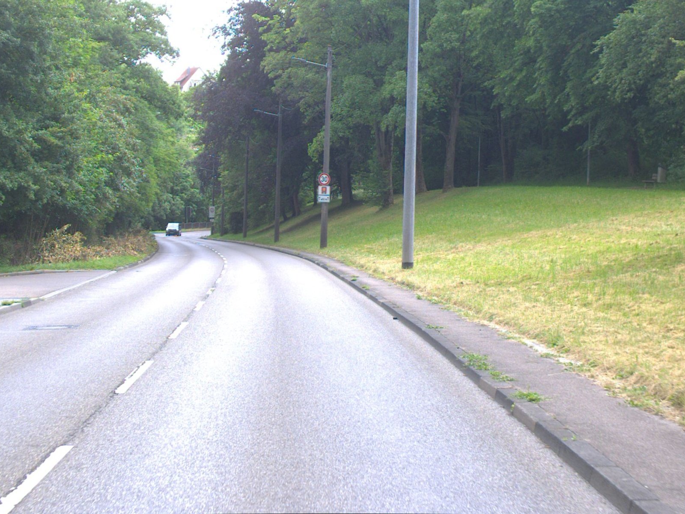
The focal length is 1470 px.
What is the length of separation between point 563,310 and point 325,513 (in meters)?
13.0

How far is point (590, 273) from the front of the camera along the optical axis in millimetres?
28212

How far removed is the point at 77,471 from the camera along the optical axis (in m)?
9.16

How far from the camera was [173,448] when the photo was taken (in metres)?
9.99

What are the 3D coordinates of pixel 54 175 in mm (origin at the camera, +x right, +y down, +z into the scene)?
(-8807, -2463, 44772)

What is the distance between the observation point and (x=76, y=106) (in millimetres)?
48048

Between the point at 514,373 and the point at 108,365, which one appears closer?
the point at 514,373

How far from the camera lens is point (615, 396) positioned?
12236 millimetres

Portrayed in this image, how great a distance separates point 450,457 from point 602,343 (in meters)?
6.37

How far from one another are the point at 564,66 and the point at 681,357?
2397 inches

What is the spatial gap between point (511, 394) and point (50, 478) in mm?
4938

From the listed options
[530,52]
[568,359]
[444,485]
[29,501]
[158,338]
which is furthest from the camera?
[530,52]

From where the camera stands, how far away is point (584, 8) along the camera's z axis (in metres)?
66.8

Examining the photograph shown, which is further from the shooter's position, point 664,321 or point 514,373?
point 664,321

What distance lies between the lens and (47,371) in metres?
15.0

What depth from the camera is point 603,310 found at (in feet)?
65.4

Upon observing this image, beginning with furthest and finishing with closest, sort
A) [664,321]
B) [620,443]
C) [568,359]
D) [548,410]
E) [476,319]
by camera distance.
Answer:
[476,319] > [664,321] > [568,359] > [548,410] > [620,443]

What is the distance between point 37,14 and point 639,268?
2420cm

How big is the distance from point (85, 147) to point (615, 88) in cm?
3303

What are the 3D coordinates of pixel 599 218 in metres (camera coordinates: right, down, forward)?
(8.15, -1.21, 46.75)

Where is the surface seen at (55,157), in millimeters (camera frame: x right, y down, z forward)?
(-8994, -3095, 45753)

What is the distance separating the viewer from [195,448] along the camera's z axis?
10002mm

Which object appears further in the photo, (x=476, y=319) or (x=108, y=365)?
(x=476, y=319)
